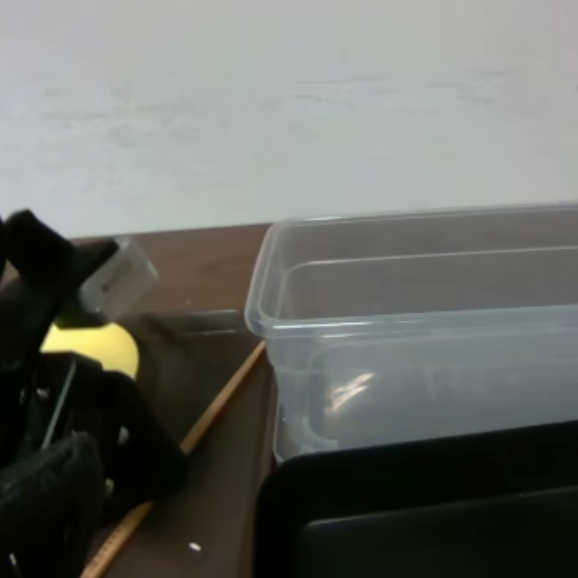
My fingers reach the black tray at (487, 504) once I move 0.071 metres right, 0.144 metres down and 0.128 metres forward.
